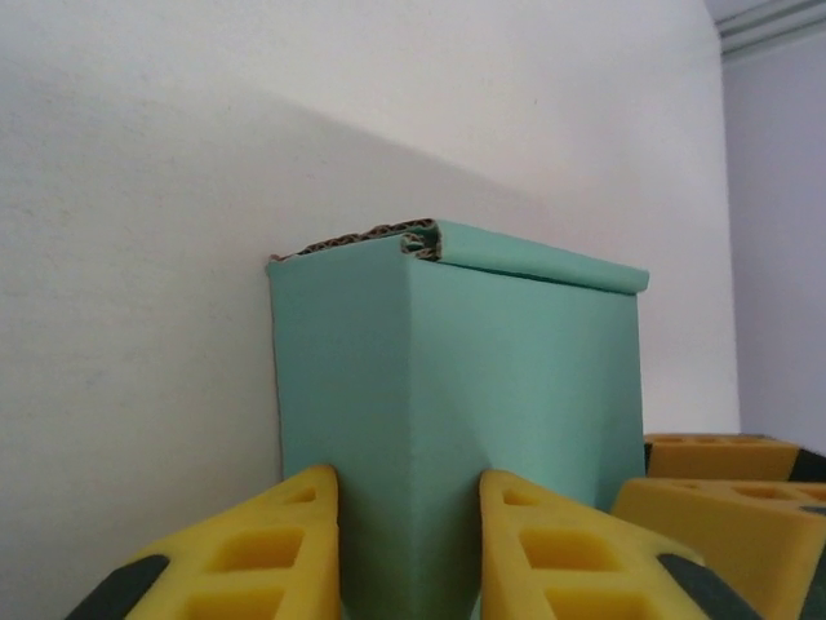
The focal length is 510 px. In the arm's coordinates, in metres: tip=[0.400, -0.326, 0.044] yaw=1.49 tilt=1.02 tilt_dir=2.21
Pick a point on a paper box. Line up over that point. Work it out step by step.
Paper box: at (452, 375)
Where the gripper would land: (322, 479)
Gap right in the picture ≈ -0.006 m, after correcting for the viewing angle (in raw pixels, the point is right of the landing spot)
Gap up in the picture ≈ 0.023 m
Picture right, in the arm's axes = (cos(yaw), sin(yaw)) = (cos(1.49), sin(1.49)) = (0.081, 0.997)
Picture up, in the arm's axes = (-sin(yaw), cos(yaw)) = (-0.997, 0.081)
Move = gap right × picture right + gap up × picture up = -0.006 × (0.081, 0.997) + 0.023 × (-0.997, 0.081) = (-0.023, -0.004) m
Goal = tip + move = (0.400, -0.326) + (-0.023, -0.004) = (0.377, -0.330) m
Distance to move = √((-0.023)² + (-0.004)²) = 0.023 m
Lined up before moving (within 0.02 m)? 0.023 ≥ 0.02, so no
